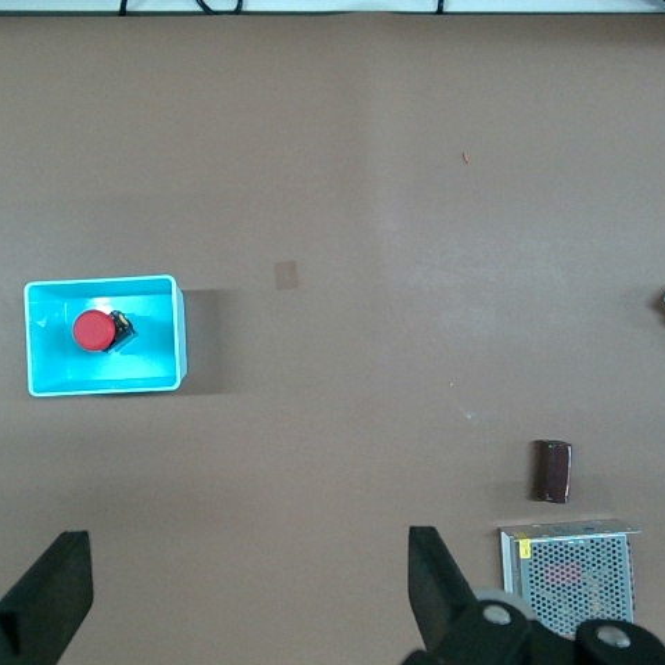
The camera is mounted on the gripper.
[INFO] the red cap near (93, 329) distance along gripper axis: 336 mm
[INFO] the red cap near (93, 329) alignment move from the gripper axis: left by 169 mm, up by 42 mm
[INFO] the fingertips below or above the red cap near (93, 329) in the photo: below
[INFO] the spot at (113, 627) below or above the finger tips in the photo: below
